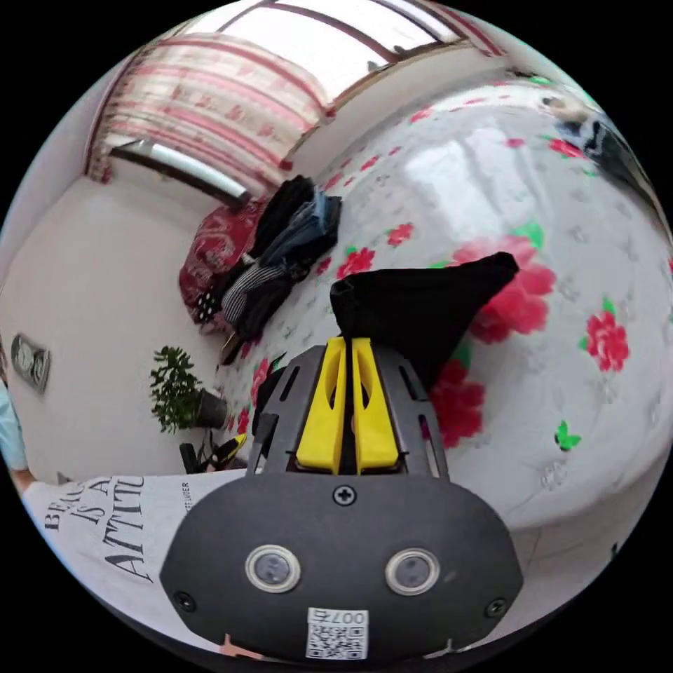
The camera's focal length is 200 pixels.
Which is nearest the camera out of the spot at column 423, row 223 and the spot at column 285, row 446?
The spot at column 285, row 446
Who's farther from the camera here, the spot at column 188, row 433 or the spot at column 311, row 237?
The spot at column 188, row 433
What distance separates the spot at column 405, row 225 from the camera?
0.395 metres
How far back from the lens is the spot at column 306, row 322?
0.568 metres
